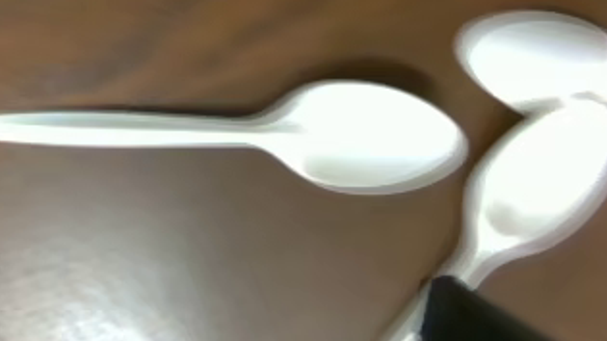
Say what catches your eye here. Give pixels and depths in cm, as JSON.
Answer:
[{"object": "spoons", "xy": [369, 133], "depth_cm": 23.6}]

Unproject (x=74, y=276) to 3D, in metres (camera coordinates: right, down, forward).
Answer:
(-0.086, 0.041, 0.230)

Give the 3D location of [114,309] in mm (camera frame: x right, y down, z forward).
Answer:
(-72, 53, 237)

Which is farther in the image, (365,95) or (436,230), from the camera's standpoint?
(436,230)

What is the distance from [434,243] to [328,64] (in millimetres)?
80

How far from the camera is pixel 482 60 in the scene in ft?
0.786

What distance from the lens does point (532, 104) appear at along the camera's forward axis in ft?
0.812

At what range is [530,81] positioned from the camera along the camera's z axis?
24.4 centimetres

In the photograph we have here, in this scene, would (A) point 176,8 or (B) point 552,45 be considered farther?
(B) point 552,45

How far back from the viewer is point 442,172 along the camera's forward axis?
0.249 meters

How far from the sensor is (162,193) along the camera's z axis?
9.01 inches

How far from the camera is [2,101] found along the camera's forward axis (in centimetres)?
20.8

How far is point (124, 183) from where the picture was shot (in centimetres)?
22.5

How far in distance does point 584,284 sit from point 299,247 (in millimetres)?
112

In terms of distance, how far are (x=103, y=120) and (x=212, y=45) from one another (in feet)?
0.158

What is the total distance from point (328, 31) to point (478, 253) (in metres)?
0.103

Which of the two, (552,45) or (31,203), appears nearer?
(31,203)

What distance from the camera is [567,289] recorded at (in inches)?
10.68
